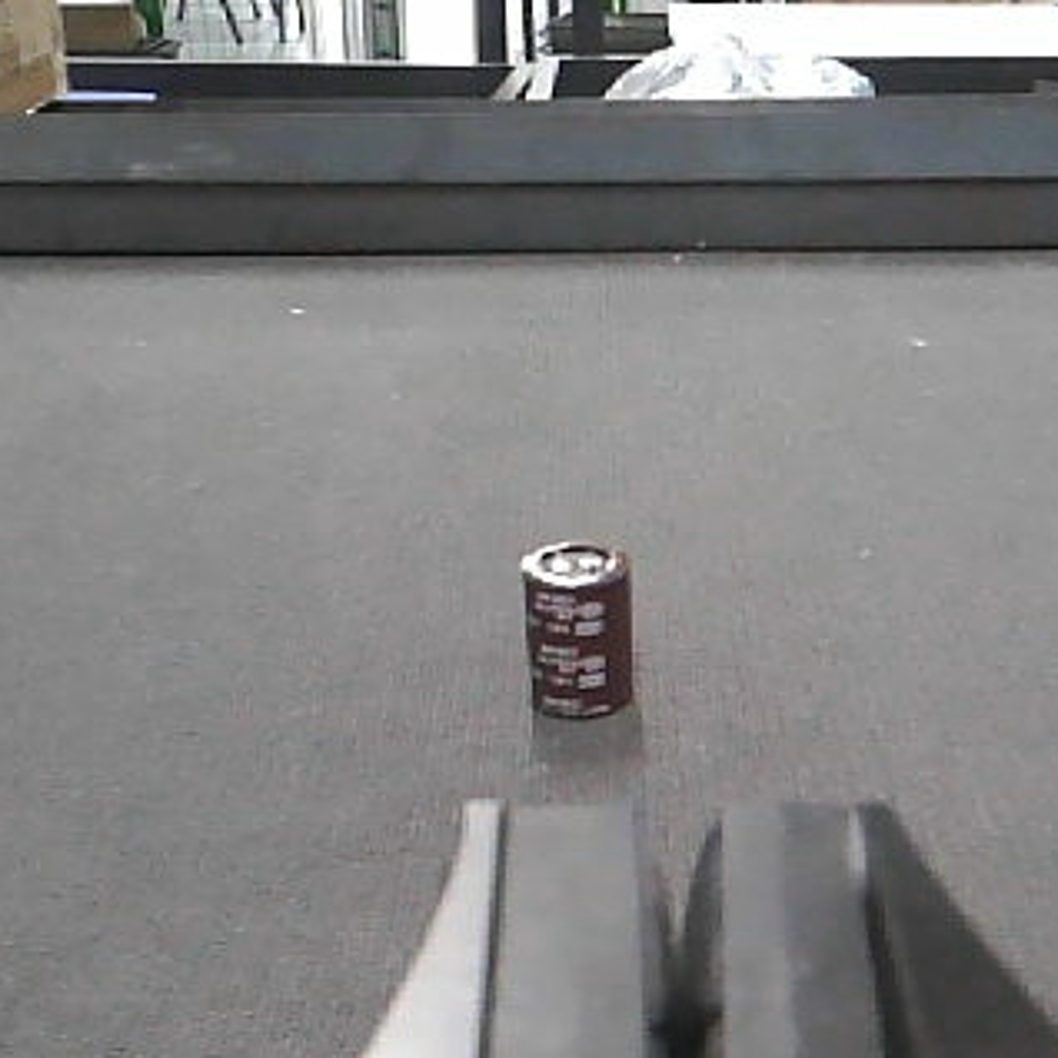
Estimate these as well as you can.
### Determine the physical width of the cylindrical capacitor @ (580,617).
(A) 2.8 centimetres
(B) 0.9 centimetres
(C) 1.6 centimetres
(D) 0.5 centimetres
A

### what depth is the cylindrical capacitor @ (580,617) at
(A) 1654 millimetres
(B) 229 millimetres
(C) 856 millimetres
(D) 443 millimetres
D

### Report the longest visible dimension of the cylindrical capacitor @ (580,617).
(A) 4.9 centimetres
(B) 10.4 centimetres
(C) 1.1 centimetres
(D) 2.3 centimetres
A

